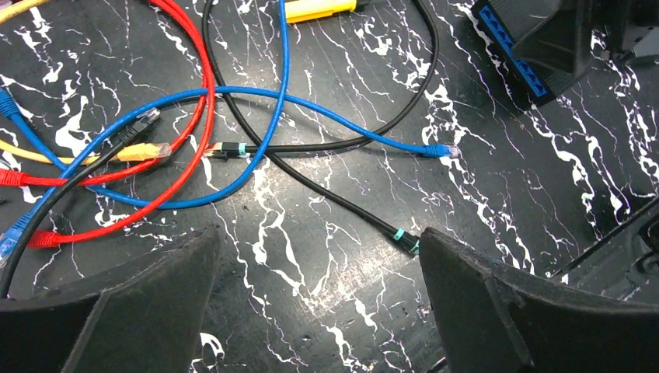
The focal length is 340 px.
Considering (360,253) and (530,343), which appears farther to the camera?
(360,253)

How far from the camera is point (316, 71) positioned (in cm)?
35.1

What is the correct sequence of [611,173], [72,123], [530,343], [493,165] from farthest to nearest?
1. [611,173]
2. [493,165]
3. [72,123]
4. [530,343]

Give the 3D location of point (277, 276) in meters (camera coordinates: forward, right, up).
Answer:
(0.316, -0.043, -0.081)

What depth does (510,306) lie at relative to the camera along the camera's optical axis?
77mm

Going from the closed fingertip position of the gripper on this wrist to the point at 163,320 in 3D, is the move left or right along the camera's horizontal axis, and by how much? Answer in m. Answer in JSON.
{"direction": "left", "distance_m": 0.044}

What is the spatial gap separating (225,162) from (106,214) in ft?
0.368

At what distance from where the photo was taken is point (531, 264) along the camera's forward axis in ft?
1.220

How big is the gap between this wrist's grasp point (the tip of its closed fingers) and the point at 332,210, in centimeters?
18.6

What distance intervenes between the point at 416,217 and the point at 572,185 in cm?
20.7

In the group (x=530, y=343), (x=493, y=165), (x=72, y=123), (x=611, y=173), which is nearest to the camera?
(x=530, y=343)

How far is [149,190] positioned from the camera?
0.304 meters

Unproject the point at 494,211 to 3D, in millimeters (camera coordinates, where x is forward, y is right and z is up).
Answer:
(371, 190, -24)

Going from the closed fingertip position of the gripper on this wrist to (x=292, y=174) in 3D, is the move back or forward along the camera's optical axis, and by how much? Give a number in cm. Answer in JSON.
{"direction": "forward", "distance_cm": 17.9}

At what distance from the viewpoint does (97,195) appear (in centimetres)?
29.4

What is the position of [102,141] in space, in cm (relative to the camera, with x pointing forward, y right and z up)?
(29.1, -19.3, 4.3)

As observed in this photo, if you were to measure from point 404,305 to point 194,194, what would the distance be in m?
0.231

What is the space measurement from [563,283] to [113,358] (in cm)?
44.9

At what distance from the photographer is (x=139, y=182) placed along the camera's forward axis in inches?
11.92

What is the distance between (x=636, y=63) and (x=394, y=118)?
14.36 inches

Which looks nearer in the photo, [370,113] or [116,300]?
[116,300]

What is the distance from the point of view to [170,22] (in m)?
0.328

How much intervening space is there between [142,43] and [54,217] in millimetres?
177

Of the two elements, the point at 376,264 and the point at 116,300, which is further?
the point at 376,264

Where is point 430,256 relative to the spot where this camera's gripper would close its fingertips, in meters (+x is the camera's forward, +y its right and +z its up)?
(-0.017, 0.045, -0.009)

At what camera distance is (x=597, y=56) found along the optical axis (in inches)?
17.02

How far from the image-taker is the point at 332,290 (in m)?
0.324
